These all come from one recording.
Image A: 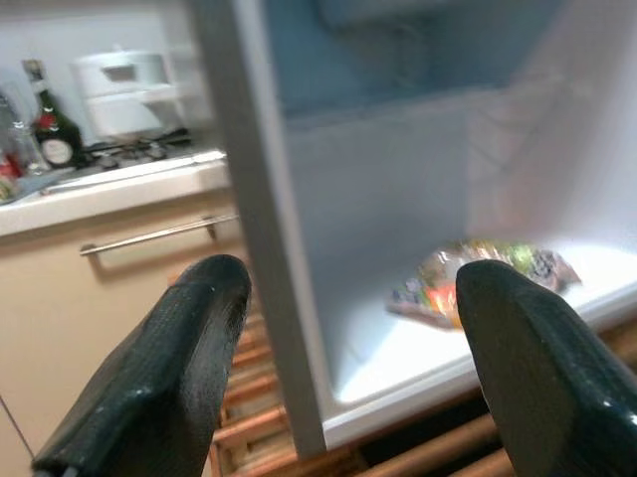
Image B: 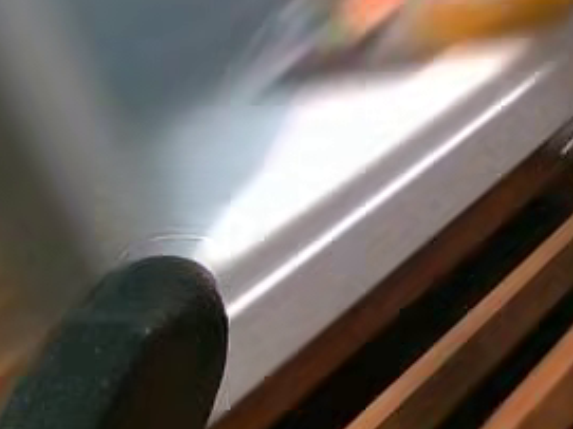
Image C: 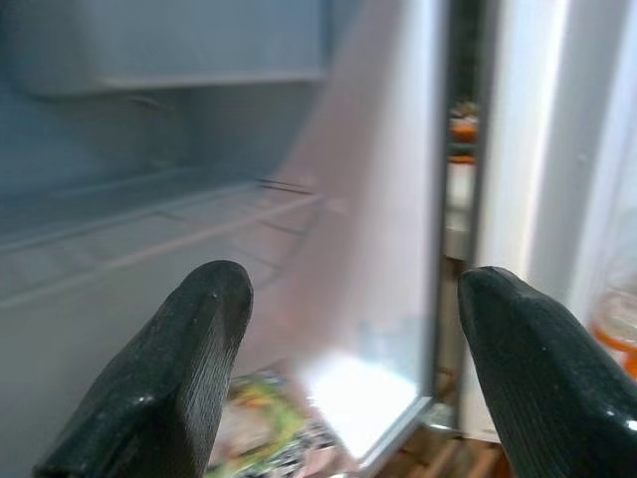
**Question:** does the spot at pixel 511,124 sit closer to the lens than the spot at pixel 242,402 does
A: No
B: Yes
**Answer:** B

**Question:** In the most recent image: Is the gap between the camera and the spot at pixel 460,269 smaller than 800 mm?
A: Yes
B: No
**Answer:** A

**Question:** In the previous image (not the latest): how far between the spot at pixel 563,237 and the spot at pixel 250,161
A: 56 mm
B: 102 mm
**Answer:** B

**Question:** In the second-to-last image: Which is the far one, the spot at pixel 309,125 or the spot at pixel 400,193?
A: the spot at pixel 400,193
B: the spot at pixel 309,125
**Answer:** B

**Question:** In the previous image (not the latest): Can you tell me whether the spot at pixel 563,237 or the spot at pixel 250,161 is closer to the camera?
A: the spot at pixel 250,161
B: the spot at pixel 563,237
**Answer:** B

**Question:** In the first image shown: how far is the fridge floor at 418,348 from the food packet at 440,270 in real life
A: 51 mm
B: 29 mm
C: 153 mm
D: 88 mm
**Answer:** D

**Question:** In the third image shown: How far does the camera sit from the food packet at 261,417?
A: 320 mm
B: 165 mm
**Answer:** A

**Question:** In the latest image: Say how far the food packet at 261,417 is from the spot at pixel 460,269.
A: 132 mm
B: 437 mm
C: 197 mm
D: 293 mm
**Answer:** C

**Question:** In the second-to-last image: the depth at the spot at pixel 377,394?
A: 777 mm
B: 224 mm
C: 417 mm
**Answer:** B

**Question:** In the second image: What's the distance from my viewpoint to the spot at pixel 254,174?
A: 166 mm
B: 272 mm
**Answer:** B

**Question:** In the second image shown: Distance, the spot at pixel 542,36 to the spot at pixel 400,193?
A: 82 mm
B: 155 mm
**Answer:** A

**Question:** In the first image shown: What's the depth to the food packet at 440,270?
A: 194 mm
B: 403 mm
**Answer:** B

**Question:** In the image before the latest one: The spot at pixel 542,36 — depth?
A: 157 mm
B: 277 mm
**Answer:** B

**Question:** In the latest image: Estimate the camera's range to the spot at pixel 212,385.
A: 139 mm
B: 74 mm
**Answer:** B

